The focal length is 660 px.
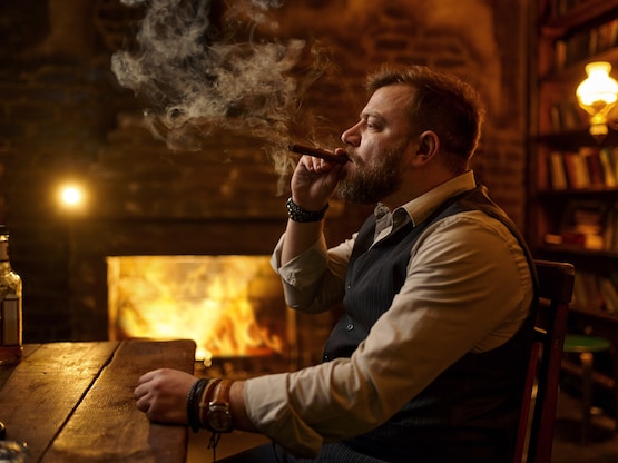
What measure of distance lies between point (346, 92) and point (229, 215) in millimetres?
1044

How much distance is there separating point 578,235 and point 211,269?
91.1 inches

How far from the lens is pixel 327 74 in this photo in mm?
4053

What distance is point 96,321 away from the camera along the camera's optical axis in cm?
386

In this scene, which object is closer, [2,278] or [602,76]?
[2,278]

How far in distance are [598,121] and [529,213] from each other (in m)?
0.93

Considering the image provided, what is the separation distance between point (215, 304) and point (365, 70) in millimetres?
1727

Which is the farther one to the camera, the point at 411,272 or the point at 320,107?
the point at 320,107

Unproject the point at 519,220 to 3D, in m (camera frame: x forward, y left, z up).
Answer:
(4.42, -1.42, 0.07)

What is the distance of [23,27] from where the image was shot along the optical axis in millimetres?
3898

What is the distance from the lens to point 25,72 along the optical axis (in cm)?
390

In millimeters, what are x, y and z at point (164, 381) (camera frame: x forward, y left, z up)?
(1230, 268, -277)

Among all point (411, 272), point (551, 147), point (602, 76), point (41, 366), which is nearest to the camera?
point (411, 272)

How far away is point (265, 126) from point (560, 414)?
243 centimetres

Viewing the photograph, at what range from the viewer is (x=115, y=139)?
12.5 ft

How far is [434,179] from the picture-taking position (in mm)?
1579

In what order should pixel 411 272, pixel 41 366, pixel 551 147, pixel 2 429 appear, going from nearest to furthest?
pixel 2 429
pixel 411 272
pixel 41 366
pixel 551 147

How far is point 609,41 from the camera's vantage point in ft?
12.6

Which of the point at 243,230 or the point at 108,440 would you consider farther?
the point at 243,230

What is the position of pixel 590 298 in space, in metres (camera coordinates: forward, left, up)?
(4.09, -1.76, -0.42)

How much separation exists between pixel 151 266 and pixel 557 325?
122 inches

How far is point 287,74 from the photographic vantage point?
406cm

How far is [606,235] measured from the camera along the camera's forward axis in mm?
3974
